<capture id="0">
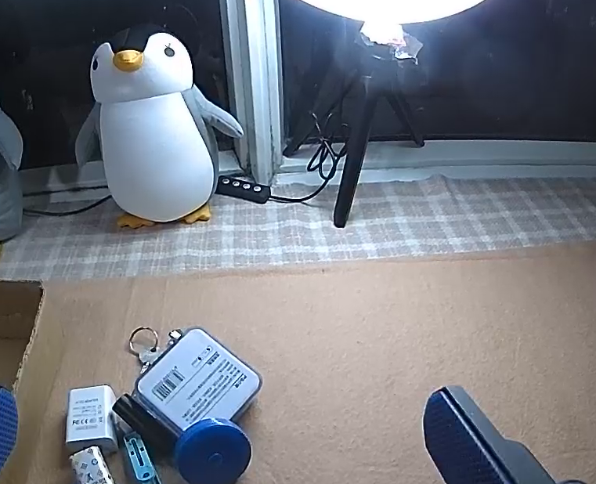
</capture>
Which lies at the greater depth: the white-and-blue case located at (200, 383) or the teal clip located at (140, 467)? The white-and-blue case lies farther out.
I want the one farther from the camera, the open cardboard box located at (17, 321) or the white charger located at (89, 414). That's the open cardboard box.
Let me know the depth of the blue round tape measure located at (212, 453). Its depth is about 28.5 centimeters.
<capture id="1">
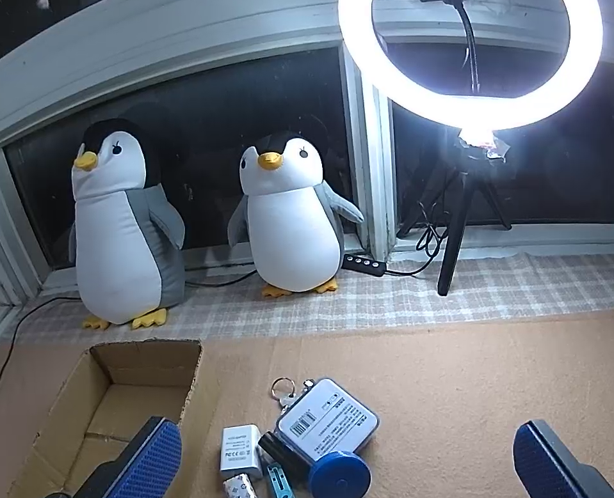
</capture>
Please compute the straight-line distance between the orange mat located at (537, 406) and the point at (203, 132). That's roughly 56.4 centimeters.
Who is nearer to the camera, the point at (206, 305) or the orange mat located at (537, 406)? The orange mat located at (537, 406).
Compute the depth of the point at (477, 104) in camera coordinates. It's roughly 38.6 centimeters from the lens.
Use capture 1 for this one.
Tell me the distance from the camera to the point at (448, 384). Roughly 36.7 centimeters from the viewpoint.
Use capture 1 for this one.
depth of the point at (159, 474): It's 9.1 centimeters away.
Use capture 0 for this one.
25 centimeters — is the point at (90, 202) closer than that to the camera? no
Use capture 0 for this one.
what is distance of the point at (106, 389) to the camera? The camera is 32.7 centimeters from the point at (106, 389).
